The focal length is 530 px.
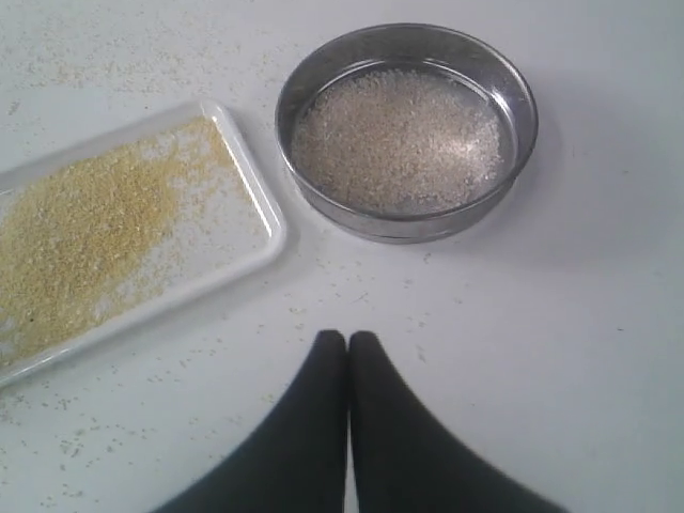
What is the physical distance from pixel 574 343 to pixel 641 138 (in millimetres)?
207

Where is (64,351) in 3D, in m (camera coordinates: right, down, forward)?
(-0.194, 0.082, 0.374)

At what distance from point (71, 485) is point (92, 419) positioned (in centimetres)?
4.1

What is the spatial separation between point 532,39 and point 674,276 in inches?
10.53

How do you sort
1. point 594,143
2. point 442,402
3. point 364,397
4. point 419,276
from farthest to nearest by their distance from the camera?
point 594,143 > point 419,276 > point 442,402 > point 364,397

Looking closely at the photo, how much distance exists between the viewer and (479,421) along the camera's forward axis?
13.70 inches

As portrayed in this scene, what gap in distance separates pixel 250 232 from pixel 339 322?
0.104m

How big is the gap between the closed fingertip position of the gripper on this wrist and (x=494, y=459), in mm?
262

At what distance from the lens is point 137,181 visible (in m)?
0.450

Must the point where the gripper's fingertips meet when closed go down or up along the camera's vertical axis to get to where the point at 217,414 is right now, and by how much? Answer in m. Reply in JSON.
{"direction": "down", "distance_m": 0.089}

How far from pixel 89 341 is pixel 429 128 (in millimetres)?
320

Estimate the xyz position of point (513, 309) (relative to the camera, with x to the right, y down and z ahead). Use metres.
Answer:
(0.126, 0.055, 0.387)

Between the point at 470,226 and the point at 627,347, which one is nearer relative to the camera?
the point at 627,347

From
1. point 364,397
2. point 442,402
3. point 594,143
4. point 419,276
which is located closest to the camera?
point 364,397

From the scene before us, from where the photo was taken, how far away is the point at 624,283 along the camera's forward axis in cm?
39.4

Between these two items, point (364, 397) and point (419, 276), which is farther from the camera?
point (419, 276)

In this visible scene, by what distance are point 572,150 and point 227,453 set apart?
365 mm

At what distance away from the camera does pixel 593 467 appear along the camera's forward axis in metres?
0.332

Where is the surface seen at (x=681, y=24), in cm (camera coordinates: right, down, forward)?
(34.1, -21.1, 53.1)

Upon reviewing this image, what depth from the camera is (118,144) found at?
470mm

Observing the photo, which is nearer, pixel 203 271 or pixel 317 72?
pixel 203 271

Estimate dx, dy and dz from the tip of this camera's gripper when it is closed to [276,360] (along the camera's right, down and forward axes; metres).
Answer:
(-0.045, 0.058, 0.253)

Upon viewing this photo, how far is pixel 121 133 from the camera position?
18.52 inches

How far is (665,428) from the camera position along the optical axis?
1.122 ft

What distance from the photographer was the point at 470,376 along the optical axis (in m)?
0.363

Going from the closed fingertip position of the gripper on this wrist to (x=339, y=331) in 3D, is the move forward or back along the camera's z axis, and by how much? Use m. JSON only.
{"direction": "forward", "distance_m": 0.262}

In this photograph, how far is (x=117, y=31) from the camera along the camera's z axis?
0.553 m
